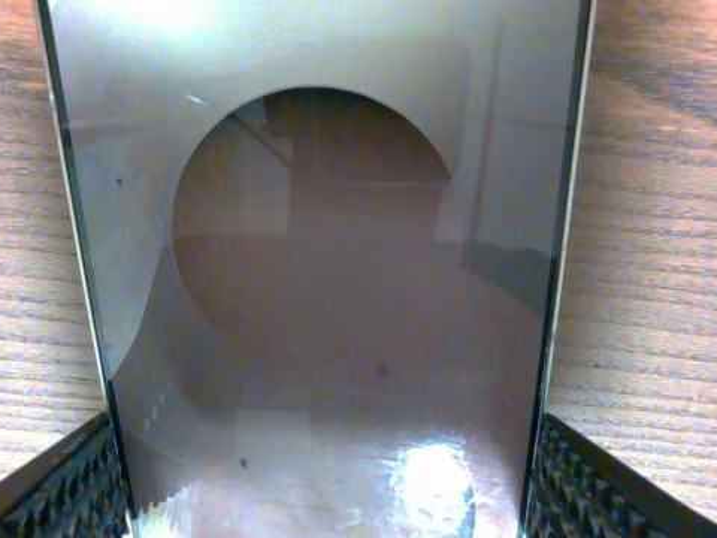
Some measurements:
Which is at less depth: the spot at (502, 79) or the spot at (365, 516)? Use a full sentence.
Answer: In this photo, of the spot at (502, 79) and the spot at (365, 516), the one closer to the camera is the spot at (502, 79).
i need the depth for the spot at (384, 136)
Use a full sentence.
Answer: The spot at (384, 136) appears at a camera distance of 71 mm.
Say the depth of the phone @ (321, 299). Use a full sentence.
Answer: Looking through the camera, the phone @ (321, 299) is about 78 mm away.
Quick one: depth of the spot at (592, 233)? Use a full sentence.
Answer: The spot at (592, 233) lies at roughly 86 mm from the camera.
depth of the spot at (632, 283)
Use a full sentence.
Answer: The camera is separated from the spot at (632, 283) by 89 mm.
Could you work out the distance between the spot at (502, 79) and the phone @ (321, 299)? Use a full sentence.
Answer: The phone @ (321, 299) lies at a distance from the spot at (502, 79) of about 42 mm.
Estimate depth: the spot at (306, 365). Use a full sentence.
Answer: Measured from the camera, the spot at (306, 365) is 81 mm away.
What depth would a depth sensor at the camera report for the spot at (525, 456)? Use a full sentence.
Answer: The spot at (525, 456) has a depth from the camera of 88 mm.
